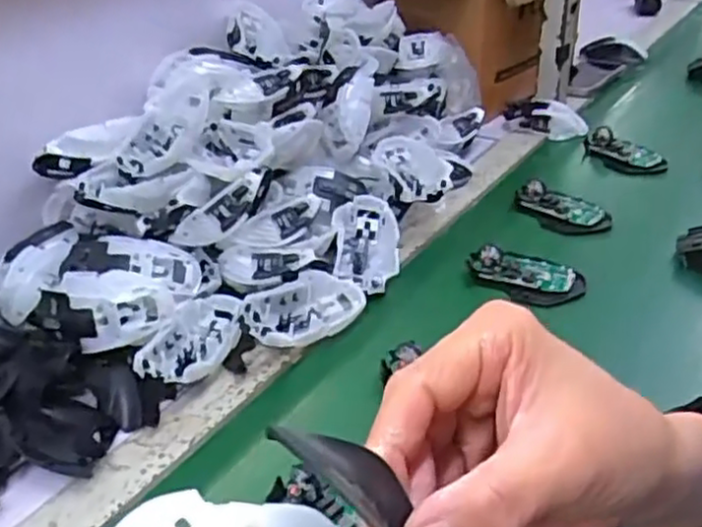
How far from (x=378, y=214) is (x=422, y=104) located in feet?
0.601

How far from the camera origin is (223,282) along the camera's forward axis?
2.239 feet

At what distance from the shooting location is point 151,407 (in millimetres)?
588

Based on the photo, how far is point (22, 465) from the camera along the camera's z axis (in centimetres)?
54.8

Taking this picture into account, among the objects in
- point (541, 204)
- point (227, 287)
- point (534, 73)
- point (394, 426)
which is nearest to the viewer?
point (394, 426)

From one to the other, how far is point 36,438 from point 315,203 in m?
0.314

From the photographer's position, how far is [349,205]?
2.425 ft

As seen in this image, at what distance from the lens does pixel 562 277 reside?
677mm

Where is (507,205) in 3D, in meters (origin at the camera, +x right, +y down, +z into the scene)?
(0.182, -0.068, 0.827)

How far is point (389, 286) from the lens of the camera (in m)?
0.700

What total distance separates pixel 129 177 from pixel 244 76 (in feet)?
0.539

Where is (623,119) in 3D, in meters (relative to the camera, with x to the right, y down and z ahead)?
(0.382, -0.202, 0.987)

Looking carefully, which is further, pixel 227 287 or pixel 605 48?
pixel 605 48

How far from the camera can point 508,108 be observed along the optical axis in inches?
40.17

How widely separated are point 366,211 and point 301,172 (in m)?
0.085

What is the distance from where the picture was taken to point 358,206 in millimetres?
745

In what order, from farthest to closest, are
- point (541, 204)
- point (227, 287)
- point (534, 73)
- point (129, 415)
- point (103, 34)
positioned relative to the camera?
1. point (103, 34)
2. point (534, 73)
3. point (541, 204)
4. point (227, 287)
5. point (129, 415)

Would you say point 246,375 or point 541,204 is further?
point 541,204

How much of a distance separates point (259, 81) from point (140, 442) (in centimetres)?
38.5

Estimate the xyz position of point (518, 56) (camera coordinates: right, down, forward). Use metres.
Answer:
(0.240, -0.296, 1.018)

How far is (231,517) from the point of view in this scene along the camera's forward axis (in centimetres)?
18.2

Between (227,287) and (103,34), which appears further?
(103,34)

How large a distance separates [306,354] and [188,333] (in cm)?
10.6
